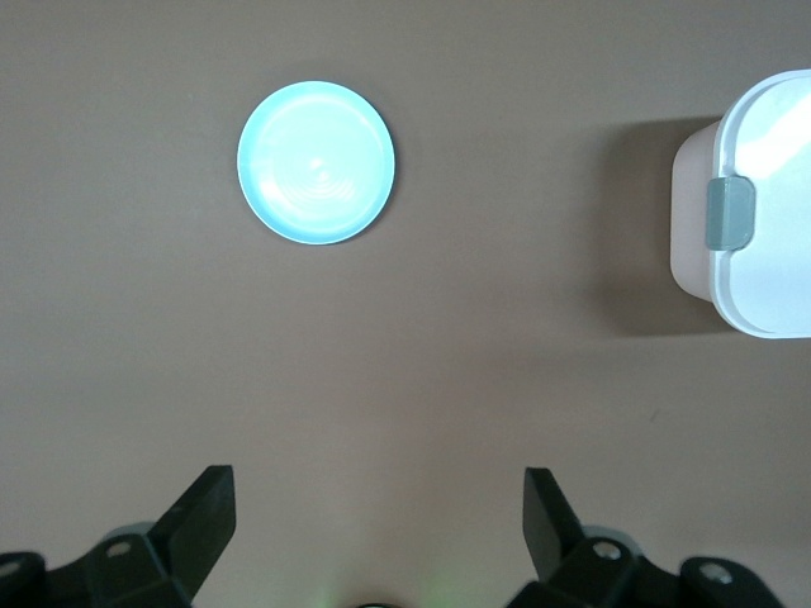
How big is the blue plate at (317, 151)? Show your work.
Actual size ≈ 18.5 cm
Opposite edges: (315, 81), (315, 243)
Size in pixels = 243 − 81 = 162 px
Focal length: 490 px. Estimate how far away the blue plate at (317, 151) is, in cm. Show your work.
Depth = focal length × actual size / size in pixels = 490 × 18.5 / 162 = 56.0 cm
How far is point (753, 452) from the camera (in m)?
0.636
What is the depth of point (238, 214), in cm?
60.0
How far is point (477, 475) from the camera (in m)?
0.650
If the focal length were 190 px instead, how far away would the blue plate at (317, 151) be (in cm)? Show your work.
Depth = focal length × actual size / size in pixels = 190 × 18.5 / 162 = 21.7 cm
